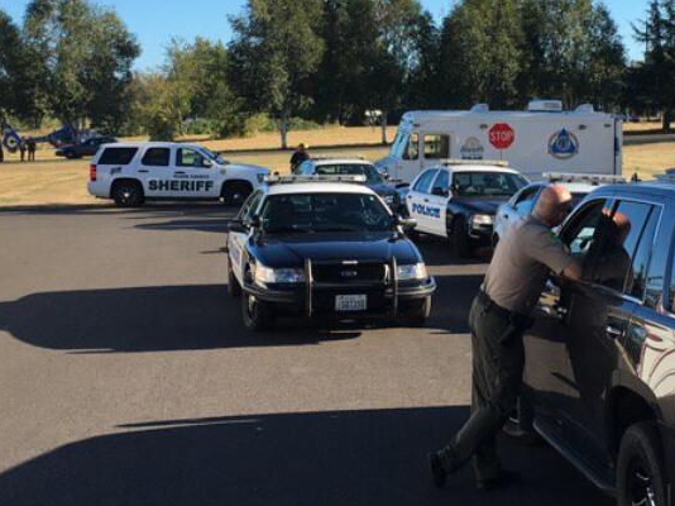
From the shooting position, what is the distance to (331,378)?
9.72m

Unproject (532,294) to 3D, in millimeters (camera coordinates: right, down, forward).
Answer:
(1094, 231, 6104)

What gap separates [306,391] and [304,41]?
68777mm

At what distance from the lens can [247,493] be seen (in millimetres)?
6580

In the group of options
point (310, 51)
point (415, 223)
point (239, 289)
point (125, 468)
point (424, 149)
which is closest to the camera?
point (125, 468)

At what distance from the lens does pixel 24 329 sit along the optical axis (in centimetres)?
1290

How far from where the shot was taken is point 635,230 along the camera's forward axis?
5.38 meters

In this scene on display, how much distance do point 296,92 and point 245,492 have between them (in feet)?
241

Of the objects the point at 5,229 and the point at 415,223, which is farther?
the point at 5,229

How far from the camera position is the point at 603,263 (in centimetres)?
563

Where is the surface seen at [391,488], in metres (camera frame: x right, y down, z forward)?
(0.33, 1.37, 6.59)

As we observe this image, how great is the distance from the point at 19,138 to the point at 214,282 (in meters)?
65.9

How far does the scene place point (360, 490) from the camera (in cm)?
657

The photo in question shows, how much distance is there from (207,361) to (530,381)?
459cm

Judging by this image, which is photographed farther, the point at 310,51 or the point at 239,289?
the point at 310,51

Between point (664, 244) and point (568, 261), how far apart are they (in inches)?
33.7

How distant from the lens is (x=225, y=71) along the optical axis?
79798mm

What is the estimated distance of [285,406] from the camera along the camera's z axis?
8724mm

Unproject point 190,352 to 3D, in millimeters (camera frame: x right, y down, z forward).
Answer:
(-1416, 952, 11109)

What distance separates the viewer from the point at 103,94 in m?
74.8

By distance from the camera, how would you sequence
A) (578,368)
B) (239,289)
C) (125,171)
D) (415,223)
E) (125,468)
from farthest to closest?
(125,171)
(415,223)
(239,289)
(125,468)
(578,368)

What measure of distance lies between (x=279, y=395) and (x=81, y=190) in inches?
1447

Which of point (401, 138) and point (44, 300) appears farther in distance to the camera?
point (401, 138)
